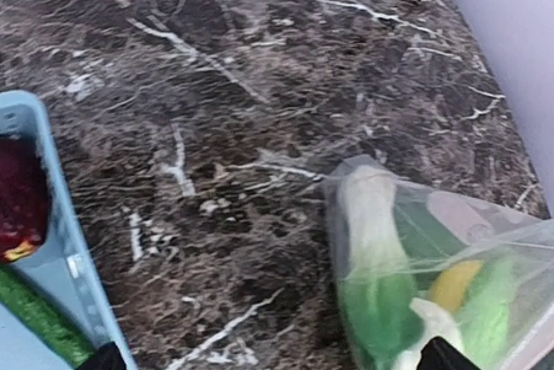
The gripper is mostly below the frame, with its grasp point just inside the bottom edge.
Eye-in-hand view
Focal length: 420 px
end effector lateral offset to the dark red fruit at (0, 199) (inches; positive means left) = +6.6
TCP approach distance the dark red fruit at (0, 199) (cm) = 12.9
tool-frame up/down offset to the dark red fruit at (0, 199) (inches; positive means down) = +1.5
